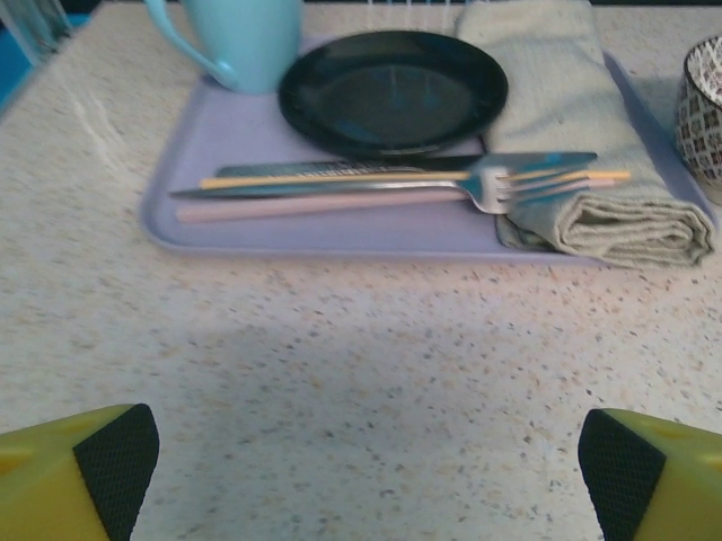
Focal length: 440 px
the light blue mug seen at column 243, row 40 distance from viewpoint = 281 millimetres
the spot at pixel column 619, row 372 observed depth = 193 millimetres
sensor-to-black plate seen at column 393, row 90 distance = 297 millimetres
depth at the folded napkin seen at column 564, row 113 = 274 millimetres
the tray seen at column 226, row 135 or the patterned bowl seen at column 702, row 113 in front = the patterned bowl
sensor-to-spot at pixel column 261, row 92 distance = 311 millimetres
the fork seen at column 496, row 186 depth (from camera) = 228 millimetres
